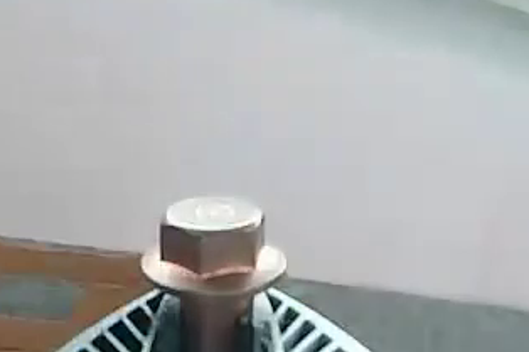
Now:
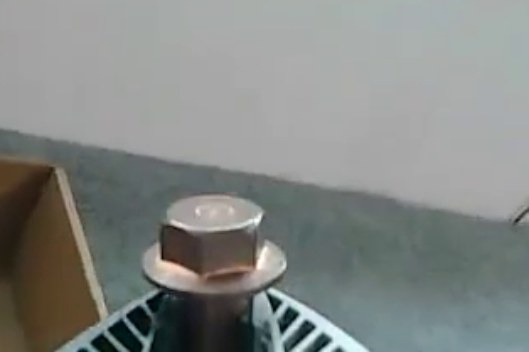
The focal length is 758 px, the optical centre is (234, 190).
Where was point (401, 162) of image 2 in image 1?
[518, 267]
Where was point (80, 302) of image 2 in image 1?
out of view
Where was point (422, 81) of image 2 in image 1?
[526, 184]
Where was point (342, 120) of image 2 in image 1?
[453, 227]
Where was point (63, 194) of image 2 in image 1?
hidden
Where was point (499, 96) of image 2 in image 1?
out of view
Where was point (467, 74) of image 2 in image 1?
out of view
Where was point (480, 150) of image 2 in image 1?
out of view
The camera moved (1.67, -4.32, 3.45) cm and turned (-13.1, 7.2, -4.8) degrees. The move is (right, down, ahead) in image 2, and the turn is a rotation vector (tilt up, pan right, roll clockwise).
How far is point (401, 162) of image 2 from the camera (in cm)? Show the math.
Match in image 1: (518, 267)
Lens distortion: small
Without the rotation = (518, 267) rotated by (13.1, -7.2, 4.8) degrees = (414, 112)
Shift in y = 112 - 162 = -50 px
Pixels from centre = 112 - 190 = -78 px
Depth = (focal length * move down - pixels from centre * move ahead) / shift = (758 * (-4.32) - (-78) * 3.45) / (-50) = (-3274.56 - (-269.1)) / (-50) = -3005.46 / (-50) = 60.1 cm
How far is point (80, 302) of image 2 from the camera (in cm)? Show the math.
Match in image 1: out of view, so can't triangulate
Estimated depth ~ 30.5 cm
